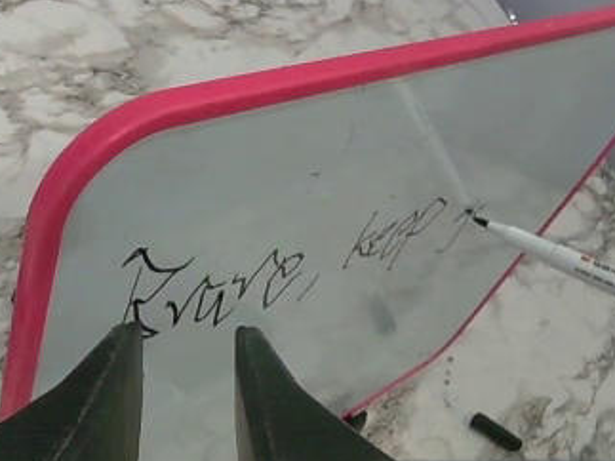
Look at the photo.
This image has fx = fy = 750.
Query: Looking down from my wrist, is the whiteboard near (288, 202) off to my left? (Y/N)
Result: N
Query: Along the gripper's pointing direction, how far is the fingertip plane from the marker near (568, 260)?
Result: 10.9 centimeters
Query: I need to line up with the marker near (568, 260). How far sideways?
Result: 14.8 centimeters to the right
